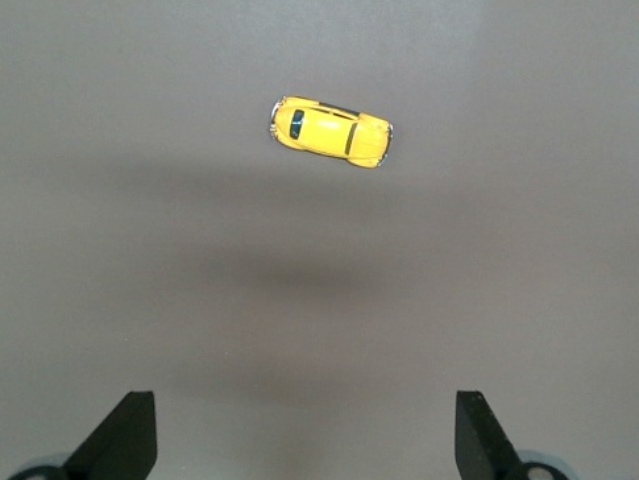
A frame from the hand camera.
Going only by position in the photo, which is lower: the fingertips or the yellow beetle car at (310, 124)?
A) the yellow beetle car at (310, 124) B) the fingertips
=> B
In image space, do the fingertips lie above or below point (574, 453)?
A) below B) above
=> B
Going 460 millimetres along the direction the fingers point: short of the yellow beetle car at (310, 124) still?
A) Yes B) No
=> B
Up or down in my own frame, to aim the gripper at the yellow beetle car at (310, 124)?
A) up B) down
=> A
